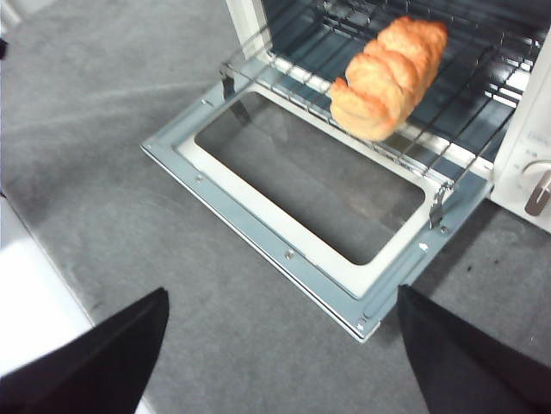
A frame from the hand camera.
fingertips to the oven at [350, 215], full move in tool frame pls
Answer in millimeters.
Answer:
65 mm to the right; 71 mm down; 239 mm forward
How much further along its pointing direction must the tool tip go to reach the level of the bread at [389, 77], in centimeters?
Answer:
approximately 20.9 cm
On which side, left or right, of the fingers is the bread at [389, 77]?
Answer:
right
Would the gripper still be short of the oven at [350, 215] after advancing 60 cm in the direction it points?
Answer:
no
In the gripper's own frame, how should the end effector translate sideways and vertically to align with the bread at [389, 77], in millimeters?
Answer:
81 mm to the right; 56 mm up
